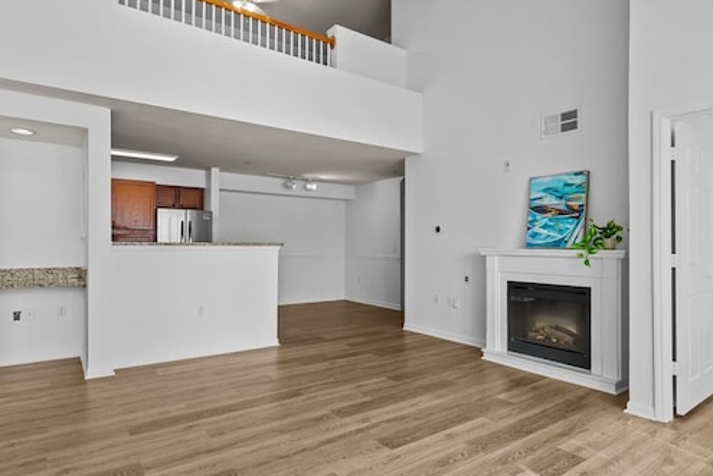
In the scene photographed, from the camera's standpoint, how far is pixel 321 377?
13.6ft

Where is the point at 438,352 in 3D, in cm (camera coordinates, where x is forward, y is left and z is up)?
(502, -96, -132)

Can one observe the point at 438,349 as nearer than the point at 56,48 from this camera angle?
No

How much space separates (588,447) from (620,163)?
2.64 metres

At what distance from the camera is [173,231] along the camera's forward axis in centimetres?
740

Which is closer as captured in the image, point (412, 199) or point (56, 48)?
point (56, 48)

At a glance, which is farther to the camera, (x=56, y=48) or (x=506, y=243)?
(x=506, y=243)

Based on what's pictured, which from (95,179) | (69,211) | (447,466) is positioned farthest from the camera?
(69,211)

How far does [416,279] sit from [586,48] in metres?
3.47

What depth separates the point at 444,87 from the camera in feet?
18.8

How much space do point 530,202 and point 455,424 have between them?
271 cm

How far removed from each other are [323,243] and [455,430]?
729cm

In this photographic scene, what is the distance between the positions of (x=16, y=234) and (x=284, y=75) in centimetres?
328

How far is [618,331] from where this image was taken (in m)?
3.71

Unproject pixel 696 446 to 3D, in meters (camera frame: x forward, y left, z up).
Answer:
(2.70, -2.15, -1.31)

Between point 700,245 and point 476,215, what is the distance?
2379 millimetres

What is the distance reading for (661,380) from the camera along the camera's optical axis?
309 cm

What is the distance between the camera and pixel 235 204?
8.92 metres

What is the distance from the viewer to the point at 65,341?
4.90 m

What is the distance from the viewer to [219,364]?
462 cm

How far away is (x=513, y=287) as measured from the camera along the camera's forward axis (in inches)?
178

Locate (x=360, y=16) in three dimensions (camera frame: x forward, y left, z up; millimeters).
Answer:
(7571, -85, 3908)

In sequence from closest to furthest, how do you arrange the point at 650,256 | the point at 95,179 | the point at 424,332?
the point at 650,256 → the point at 95,179 → the point at 424,332
